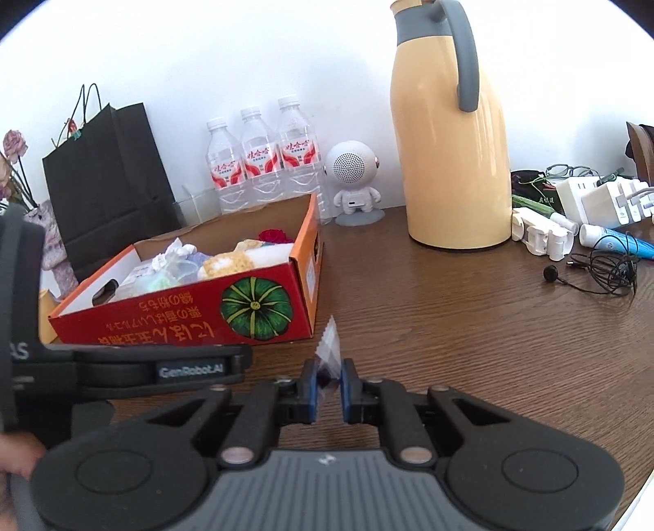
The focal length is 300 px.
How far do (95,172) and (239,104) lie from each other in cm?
28.7

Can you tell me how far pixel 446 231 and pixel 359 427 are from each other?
246 millimetres

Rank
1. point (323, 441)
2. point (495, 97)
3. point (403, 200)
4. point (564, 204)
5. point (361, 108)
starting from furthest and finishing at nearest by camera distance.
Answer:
point (403, 200) > point (361, 108) > point (564, 204) > point (495, 97) > point (323, 441)

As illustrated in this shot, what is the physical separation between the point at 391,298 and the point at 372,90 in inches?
14.99

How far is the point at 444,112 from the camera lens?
0.254 meters

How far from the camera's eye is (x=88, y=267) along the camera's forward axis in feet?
1.579

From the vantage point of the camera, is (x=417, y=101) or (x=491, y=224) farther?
(x=491, y=224)

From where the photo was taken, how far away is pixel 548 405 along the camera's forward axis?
13.9 centimetres

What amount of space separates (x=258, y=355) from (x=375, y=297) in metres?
0.120

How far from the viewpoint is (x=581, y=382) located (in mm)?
142

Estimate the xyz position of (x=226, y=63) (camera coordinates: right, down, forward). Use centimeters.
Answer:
(-18.1, -40.7, 39.8)

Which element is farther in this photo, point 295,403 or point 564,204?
point 564,204

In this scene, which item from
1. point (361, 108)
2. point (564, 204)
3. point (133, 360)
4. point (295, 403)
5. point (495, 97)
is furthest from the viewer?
point (361, 108)

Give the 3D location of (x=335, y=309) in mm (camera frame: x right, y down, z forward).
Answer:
(6, 13, 281)

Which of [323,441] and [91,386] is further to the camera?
[323,441]

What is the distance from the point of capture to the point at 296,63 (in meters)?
0.402

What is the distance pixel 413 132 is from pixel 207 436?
1.119 feet

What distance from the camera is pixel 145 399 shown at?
0.216m

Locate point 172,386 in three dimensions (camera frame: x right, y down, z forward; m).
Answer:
(-0.080, 0.047, 0.136)

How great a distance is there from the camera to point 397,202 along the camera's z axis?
0.528 meters

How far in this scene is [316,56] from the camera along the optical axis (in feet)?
1.298

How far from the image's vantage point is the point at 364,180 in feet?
1.465

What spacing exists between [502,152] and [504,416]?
314 mm
